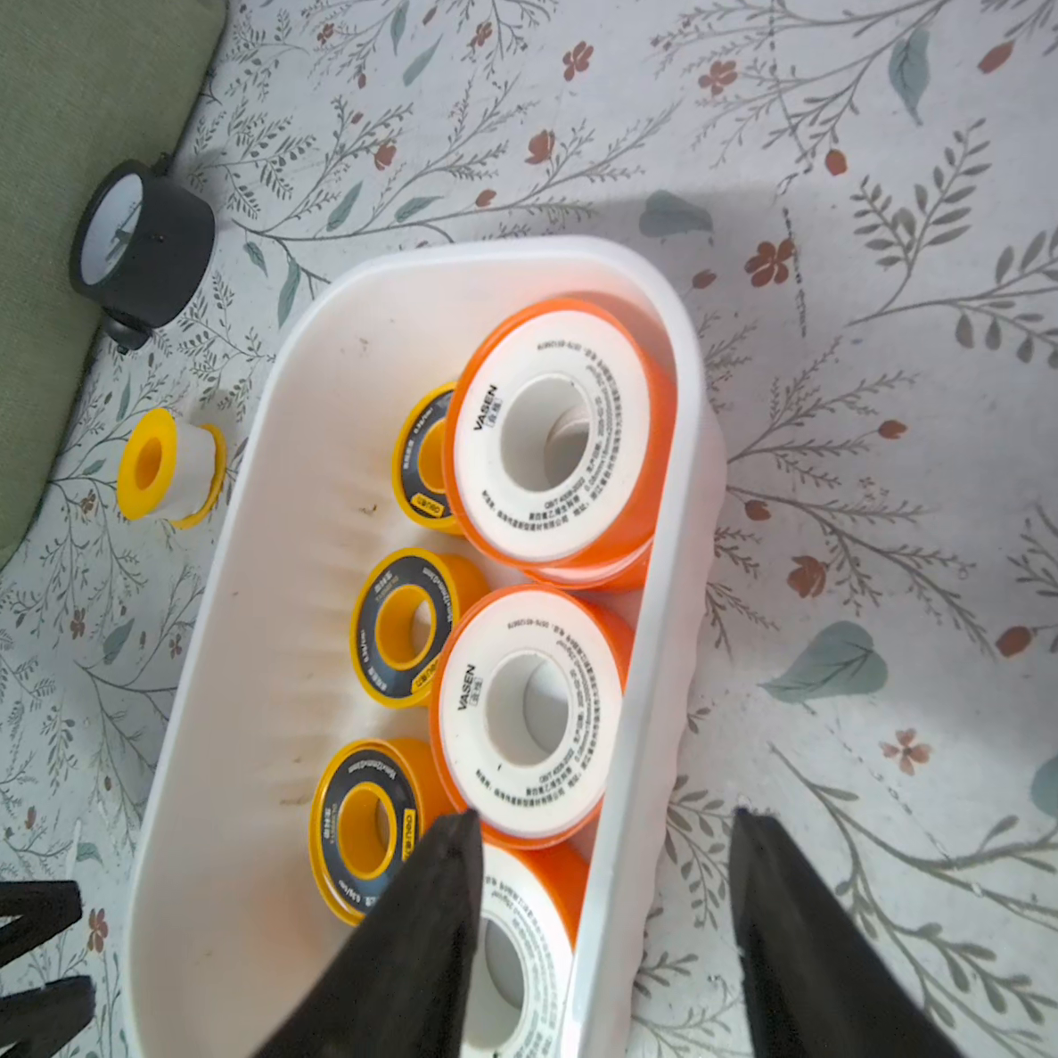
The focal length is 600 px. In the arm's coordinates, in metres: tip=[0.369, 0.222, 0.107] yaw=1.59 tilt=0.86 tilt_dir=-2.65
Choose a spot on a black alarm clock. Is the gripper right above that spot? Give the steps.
Black alarm clock: at (149, 231)
Going straight down, the gripper lands at: (752, 783)
Offset right in the image ≈ -0.333 m
Offset up in the image ≈ 0.268 m
Image right, in the arm's axes = (cos(yaw), sin(yaw)) = (cos(1.59), sin(1.59)) = (-0.019, 1.000)
Image up, in the arm's axes = (-sin(yaw), cos(yaw)) = (-1.000, -0.019)
Move = offset right × image right + offset up × image up = -0.333 × (-0.019, 1.000) + 0.268 × (-1.000, -0.019) = (-0.262, -0.338) m
Goal = tip + move = (0.369, 0.222) + (-0.262, -0.338) = (0.107, -0.116) m
Length of the move = √((-0.262)² + (-0.338)²) = 0.428 m
Lined up (within 0.02 m)? 0.428 ≥ 0.02, so no
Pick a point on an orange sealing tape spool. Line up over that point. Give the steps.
Orange sealing tape spool: at (559, 428)
Going straight down, the gripper lands at: (752, 783)
Offset right in the image ≈ -0.041 m
Offset up in the image ≈ 0.095 m
Image right, in the arm's axes = (cos(yaw), sin(yaw)) = (cos(1.59), sin(1.59)) = (-0.019, 1.000)
Image up, in the arm's axes = (-sin(yaw), cos(yaw)) = (-1.000, -0.019)
Move = offset right × image right + offset up × image up = -0.041 × (-0.019, 1.000) + 0.095 × (-1.000, -0.019) = (-0.094, -0.043) m
Goal = tip + move = (0.369, 0.222) + (-0.094, -0.043) = (0.275, 0.179) m
Length of the move = √((-0.094)² + (-0.043)²) = 0.103 m
Already lined up (within 0.02 m)? 0.103 ≥ 0.02, so no
